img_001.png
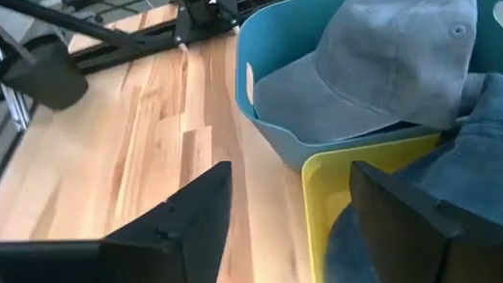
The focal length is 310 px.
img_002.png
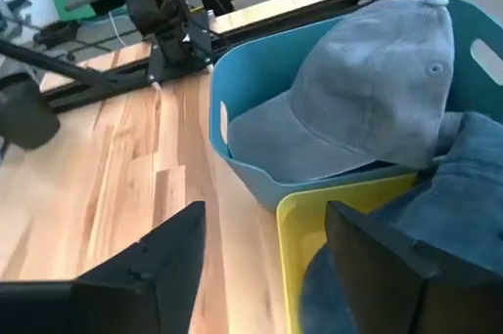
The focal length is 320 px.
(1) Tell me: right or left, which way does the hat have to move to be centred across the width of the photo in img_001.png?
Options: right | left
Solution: left
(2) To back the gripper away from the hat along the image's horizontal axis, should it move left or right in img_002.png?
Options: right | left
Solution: left
